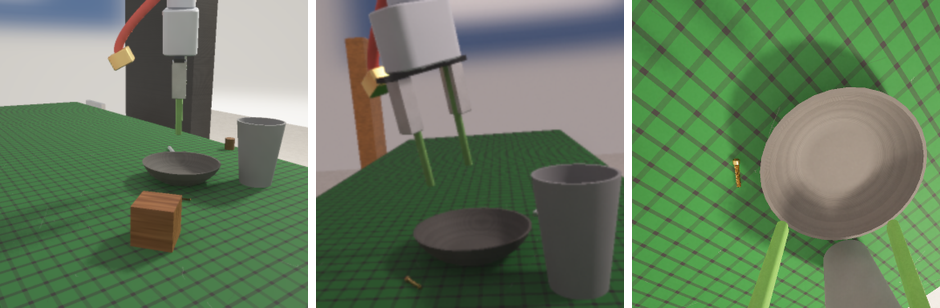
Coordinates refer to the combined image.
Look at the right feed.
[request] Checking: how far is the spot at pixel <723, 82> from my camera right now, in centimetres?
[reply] Roughly 19.4 cm.
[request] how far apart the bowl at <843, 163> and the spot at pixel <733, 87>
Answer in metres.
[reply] Roughly 0.112 m.
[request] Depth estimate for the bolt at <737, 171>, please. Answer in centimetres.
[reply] Roughly 21.8 cm.
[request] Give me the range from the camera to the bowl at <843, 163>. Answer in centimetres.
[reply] Roughly 21.4 cm.
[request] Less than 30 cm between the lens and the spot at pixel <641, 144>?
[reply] Yep.
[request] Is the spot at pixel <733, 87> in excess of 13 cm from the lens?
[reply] Yep.
